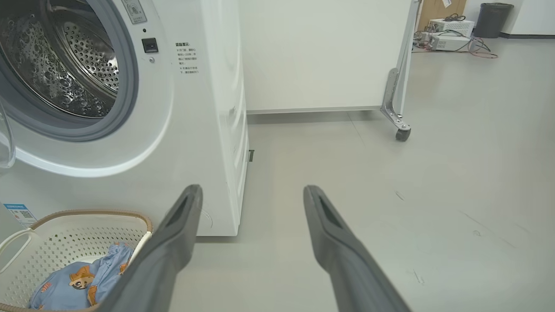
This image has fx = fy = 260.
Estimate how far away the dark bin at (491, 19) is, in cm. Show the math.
Real size ~ 21.5 cm
Edges: (479, 16), (504, 23)
Size in pixels = sqrt((504 - 479)**2 + (23 - 16)**2) = 26 px
Distance from the camera = focal length * real size / size in pixels = 260 * 21.5 / 26 = 215.0 cm
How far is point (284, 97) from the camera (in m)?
1.045
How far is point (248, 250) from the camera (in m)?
0.613
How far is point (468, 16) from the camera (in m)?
2.371
